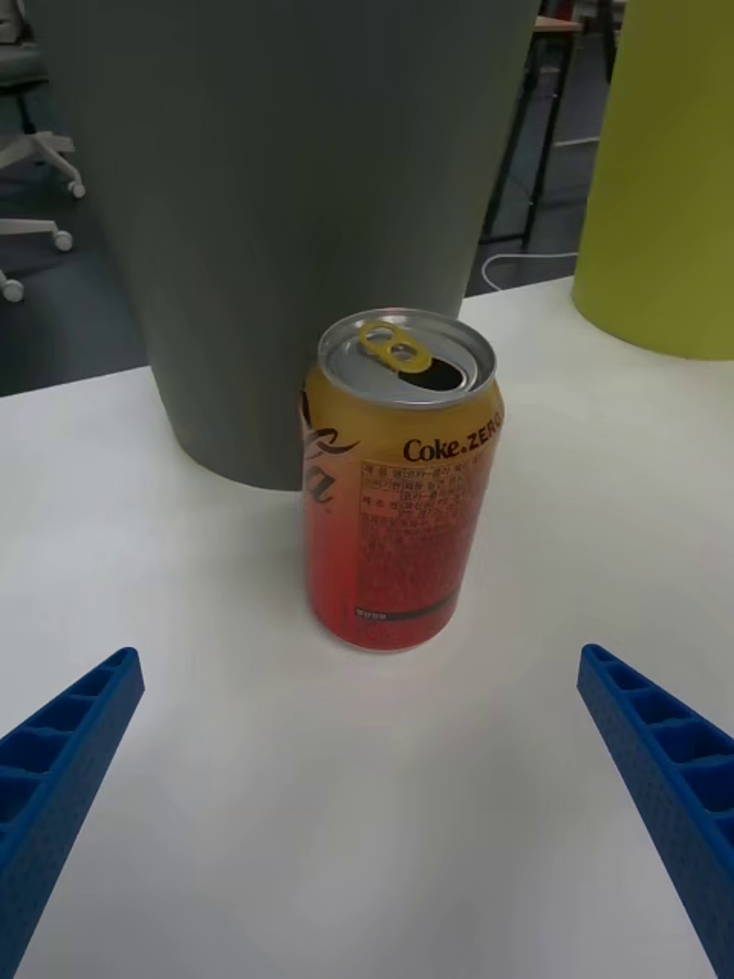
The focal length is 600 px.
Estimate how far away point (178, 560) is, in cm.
28.7
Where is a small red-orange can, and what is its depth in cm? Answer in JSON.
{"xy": [401, 484], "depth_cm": 18.1}
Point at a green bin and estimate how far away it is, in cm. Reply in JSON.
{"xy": [667, 185], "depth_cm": 37.0}
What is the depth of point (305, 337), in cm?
25.2
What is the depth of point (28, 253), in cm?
243.4
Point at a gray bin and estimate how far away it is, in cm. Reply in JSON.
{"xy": [291, 214], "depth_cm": 21.2}
